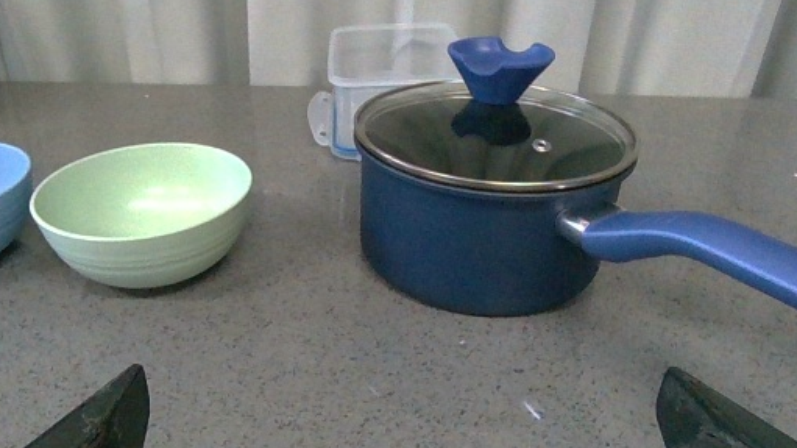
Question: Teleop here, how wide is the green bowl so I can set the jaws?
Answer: 12.3cm

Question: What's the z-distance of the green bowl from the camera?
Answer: 43.6cm

